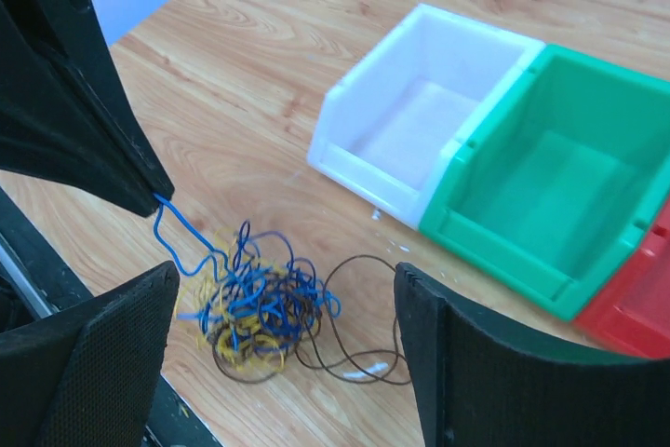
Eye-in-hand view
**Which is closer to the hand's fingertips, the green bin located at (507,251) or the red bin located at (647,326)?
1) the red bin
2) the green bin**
2

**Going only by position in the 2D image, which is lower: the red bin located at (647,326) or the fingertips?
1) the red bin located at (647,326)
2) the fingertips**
1

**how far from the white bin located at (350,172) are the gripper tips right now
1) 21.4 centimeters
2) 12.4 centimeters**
1

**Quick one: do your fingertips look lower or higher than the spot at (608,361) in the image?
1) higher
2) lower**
1

